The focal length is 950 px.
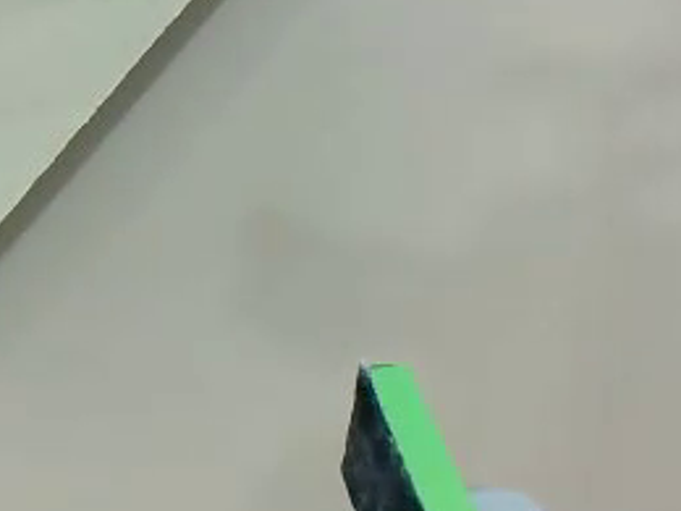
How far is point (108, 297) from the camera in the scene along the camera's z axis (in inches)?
13.43

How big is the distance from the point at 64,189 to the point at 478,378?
0.177 m

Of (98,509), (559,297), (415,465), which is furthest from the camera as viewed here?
(559,297)

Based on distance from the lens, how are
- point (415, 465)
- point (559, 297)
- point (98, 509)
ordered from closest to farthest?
point (415, 465) → point (98, 509) → point (559, 297)

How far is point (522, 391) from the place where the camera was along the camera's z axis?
1.243ft

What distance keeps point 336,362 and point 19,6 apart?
175 mm

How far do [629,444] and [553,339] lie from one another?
0.060 m

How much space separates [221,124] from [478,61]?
108 millimetres

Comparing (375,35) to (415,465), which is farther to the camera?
(375,35)

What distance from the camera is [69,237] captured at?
0.338m

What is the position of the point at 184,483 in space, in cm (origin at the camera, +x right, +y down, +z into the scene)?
(-5.6, 8.6, 34.7)

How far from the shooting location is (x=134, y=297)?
343mm

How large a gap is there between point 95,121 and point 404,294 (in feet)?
0.443

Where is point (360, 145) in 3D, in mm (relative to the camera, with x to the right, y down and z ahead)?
(8, -42, 364)

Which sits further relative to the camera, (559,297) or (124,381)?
(559,297)

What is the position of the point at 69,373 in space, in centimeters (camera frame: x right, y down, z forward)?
(-9.8, 4.5, 33.7)

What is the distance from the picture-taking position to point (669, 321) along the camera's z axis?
39.6 cm

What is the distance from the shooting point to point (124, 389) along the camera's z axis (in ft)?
1.122

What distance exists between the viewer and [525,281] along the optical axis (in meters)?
0.380

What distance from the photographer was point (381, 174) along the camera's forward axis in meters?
0.366

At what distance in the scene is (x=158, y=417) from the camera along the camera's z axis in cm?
34.5

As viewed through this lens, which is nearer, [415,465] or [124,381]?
[415,465]

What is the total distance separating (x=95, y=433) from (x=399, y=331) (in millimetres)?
121
